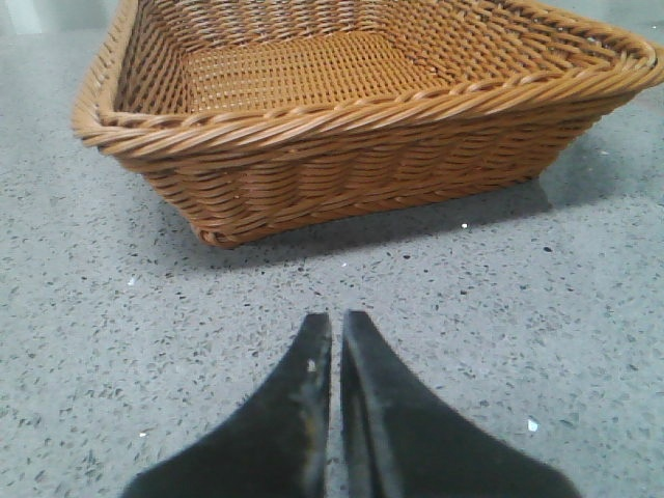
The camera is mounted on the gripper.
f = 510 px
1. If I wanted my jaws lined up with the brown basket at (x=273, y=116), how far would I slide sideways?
0.7 in to the left to line up with the brown basket at (x=273, y=116).
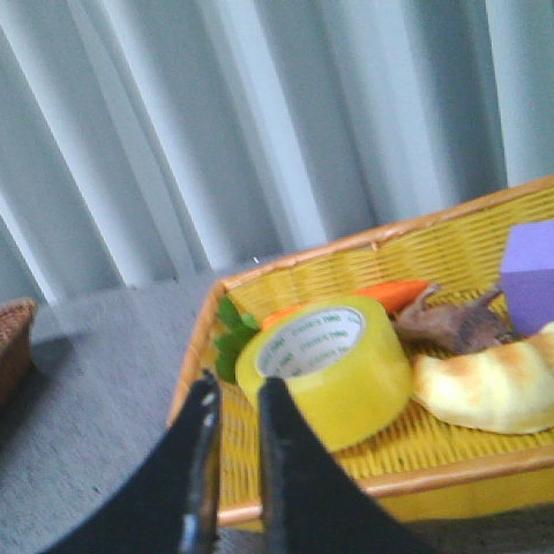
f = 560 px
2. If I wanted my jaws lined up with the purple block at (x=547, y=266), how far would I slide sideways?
8.1 in to the right to line up with the purple block at (x=547, y=266).
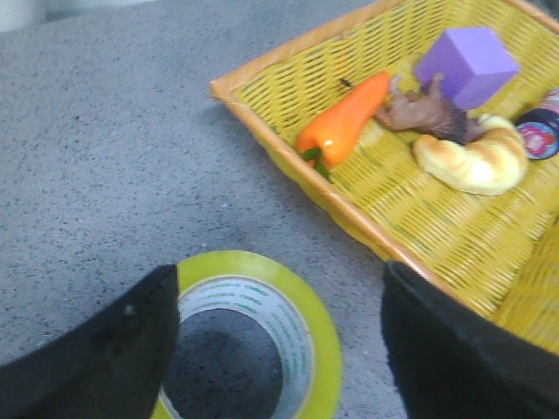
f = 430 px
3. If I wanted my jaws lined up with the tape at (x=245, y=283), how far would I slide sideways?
0.7 in to the left to line up with the tape at (x=245, y=283).
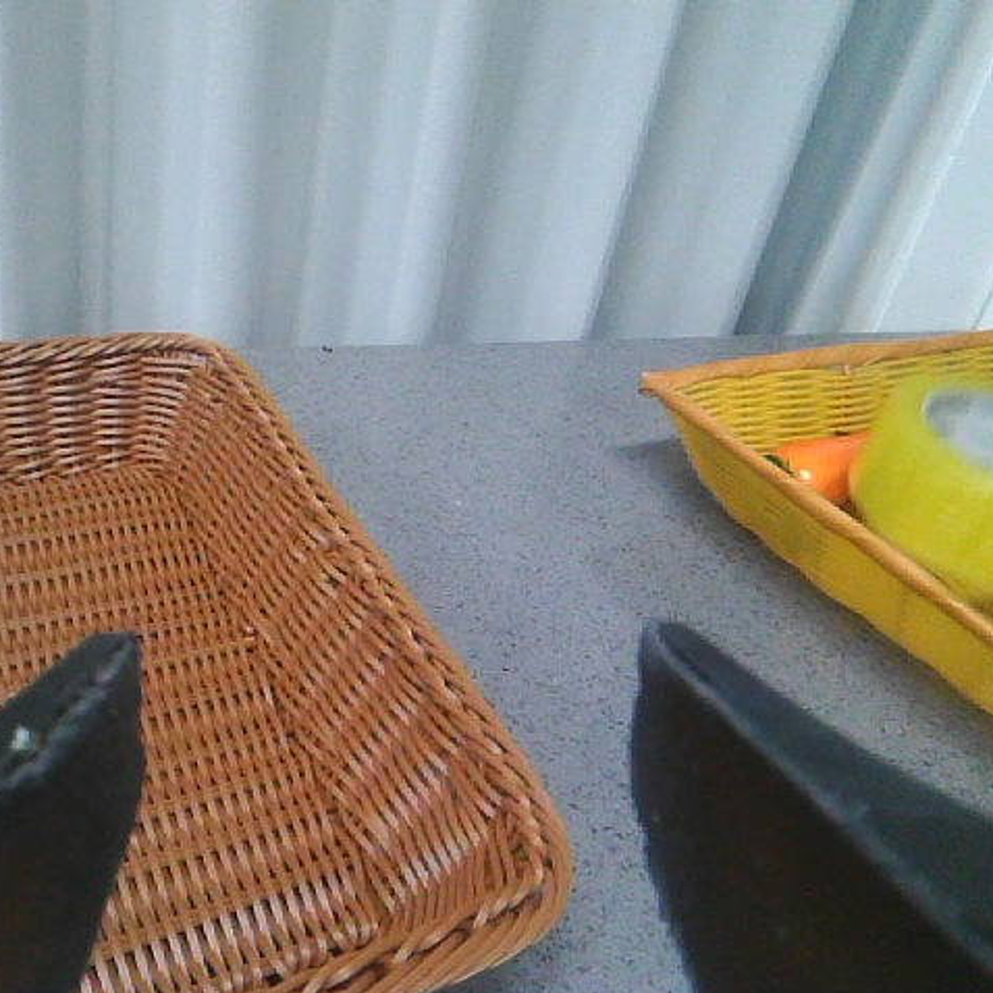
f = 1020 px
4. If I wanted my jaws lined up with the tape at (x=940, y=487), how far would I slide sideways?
9.8 in to the right to line up with the tape at (x=940, y=487).
